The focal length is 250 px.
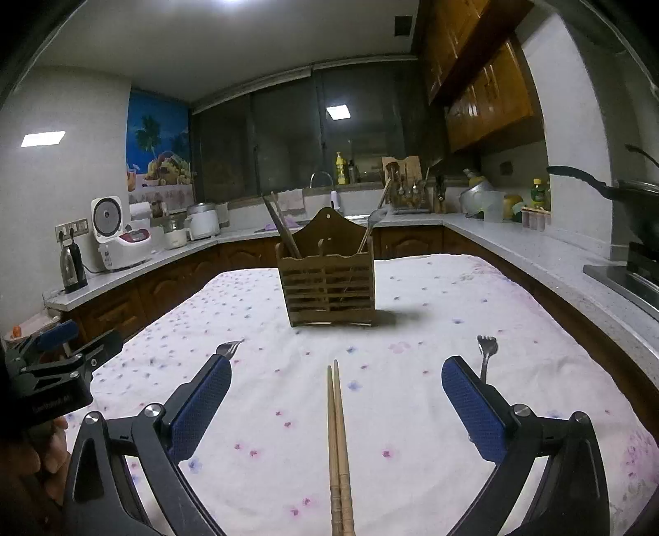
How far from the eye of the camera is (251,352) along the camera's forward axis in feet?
1.136

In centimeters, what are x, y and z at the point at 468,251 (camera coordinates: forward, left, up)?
(88.1, -51.8, 12.5)

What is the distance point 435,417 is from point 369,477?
87 mm

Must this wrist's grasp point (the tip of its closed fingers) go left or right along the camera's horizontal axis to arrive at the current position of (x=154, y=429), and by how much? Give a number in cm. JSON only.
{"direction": "left", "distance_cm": 5.5}

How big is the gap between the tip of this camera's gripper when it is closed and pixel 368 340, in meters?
0.232

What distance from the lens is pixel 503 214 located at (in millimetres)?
1078

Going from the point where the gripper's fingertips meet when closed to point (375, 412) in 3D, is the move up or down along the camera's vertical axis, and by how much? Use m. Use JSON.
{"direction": "down", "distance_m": 0.089}

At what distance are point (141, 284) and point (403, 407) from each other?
1.241m

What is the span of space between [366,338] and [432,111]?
212.0cm

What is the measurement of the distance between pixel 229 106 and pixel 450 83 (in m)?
2.010

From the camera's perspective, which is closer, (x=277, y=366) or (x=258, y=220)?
(x=277, y=366)

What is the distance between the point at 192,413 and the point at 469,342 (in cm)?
33.2

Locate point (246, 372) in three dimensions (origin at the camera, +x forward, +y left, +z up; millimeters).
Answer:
(299, 112, -115)

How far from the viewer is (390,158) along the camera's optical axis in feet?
5.377

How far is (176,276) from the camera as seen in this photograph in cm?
120.4

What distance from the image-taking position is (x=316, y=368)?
0.993 feet

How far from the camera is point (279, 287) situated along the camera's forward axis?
603mm

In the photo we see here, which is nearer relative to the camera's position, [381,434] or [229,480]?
[229,480]

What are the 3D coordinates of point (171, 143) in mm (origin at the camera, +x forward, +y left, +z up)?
(1745, 1520, 1312)

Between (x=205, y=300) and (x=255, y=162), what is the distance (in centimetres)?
190.3

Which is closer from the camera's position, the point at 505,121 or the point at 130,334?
the point at 505,121

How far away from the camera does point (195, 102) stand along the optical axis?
1861 millimetres

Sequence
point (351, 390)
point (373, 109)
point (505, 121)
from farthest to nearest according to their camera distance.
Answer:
point (373, 109)
point (505, 121)
point (351, 390)

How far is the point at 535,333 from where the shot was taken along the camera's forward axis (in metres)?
0.282

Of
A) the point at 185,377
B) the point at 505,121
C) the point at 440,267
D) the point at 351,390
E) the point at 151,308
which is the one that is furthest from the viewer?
the point at 151,308

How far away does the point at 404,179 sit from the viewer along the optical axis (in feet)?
5.197

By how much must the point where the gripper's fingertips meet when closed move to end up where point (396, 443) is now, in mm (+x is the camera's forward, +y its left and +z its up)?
(54, -52, -100)
